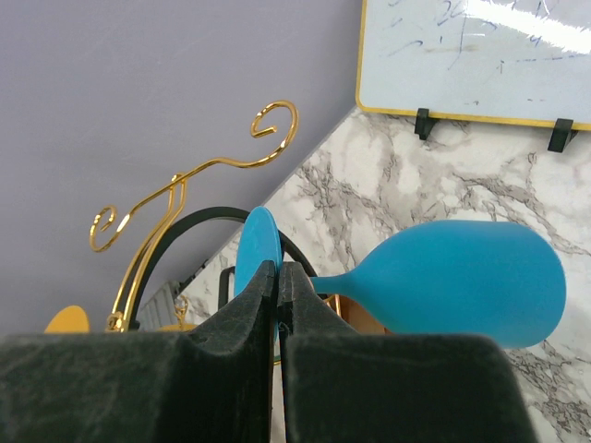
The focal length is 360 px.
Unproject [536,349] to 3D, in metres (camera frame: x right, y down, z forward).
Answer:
(0.216, 0.114, 0.324)

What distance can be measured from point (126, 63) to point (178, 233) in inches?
10.68

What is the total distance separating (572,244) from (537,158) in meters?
0.098

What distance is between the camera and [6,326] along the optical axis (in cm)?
60.6

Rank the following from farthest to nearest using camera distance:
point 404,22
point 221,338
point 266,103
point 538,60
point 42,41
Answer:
point 266,103, point 404,22, point 42,41, point 538,60, point 221,338

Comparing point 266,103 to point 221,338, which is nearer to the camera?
point 221,338

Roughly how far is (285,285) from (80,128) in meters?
0.454

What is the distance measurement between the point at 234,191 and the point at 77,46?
0.296 metres

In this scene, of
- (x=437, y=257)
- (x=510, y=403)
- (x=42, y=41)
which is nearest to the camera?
(x=510, y=403)

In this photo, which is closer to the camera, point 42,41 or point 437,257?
point 437,257

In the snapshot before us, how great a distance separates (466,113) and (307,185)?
24.5cm

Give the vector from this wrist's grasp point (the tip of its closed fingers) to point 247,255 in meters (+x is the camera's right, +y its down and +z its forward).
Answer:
(-0.020, -0.001, 0.043)

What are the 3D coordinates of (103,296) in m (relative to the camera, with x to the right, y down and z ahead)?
(-0.352, 0.134, 0.657)

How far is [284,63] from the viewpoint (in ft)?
1.665

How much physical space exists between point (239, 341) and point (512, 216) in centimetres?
38.4

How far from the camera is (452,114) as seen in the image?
1.385ft

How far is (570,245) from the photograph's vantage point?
335 millimetres

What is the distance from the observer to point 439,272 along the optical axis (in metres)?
0.178

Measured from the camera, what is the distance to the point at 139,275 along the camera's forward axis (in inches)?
9.06

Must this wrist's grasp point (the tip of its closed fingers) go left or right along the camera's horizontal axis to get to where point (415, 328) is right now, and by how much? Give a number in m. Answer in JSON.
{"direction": "right", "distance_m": 0.064}

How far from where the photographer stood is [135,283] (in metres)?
0.227

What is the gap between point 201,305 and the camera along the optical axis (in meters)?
0.624

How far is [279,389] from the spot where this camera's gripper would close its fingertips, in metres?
0.098

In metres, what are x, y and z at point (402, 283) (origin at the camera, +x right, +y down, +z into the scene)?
(0.052, 0.030, 0.180)

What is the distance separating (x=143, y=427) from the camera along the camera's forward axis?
0.097 feet

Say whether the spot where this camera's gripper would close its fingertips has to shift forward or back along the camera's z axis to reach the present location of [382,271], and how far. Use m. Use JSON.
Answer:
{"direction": "forward", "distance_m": 0.039}
